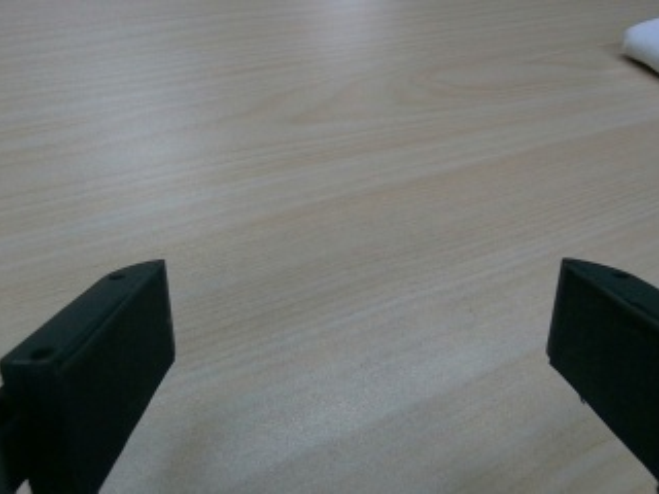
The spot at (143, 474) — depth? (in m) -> Somewhere near 0.105 m.
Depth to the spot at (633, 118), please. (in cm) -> 23.3 cm, roughly.
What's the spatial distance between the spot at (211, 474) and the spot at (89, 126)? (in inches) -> About 6.1 in apart.
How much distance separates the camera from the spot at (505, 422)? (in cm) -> Close to 12.1 cm.
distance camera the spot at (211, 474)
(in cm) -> Its depth is about 10.6 cm.
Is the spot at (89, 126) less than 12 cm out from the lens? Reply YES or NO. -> NO
